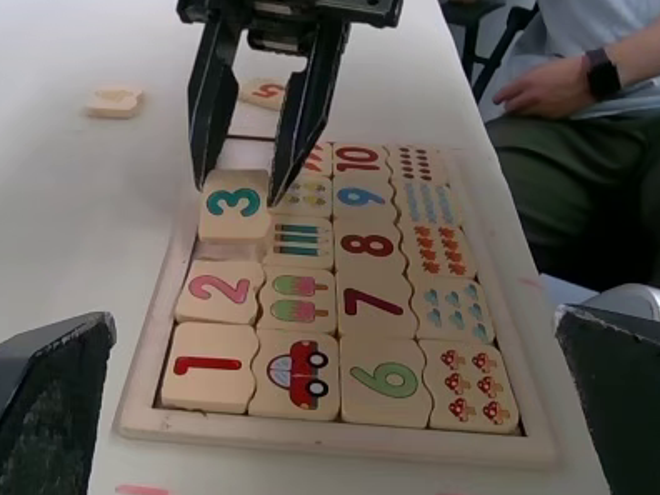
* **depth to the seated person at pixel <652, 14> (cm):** 99.8
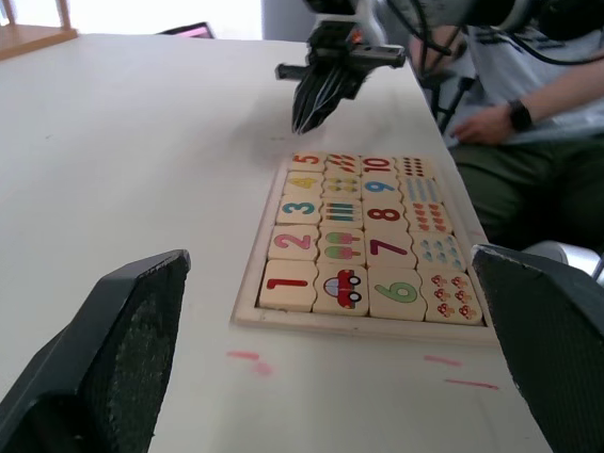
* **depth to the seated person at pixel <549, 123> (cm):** 91.7
